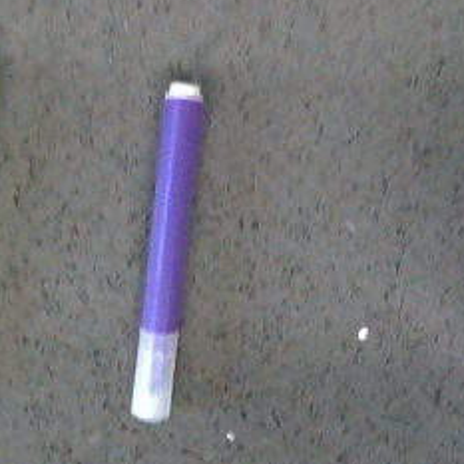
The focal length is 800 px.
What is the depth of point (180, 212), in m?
0.308
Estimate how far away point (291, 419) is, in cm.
32.1
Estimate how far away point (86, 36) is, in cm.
31.3
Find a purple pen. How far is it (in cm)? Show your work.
Pixel: (184, 104)
Edge pixels: (149, 421), (186, 85)
Apparent size = √((186 − 149)² + (421 − 85)²) = 338 px
Real size ≈ 13.2 cm
Depth = focal length × real size ÷ apparent size = 800 × 13.2 ÷ 338 = 31.2 cm
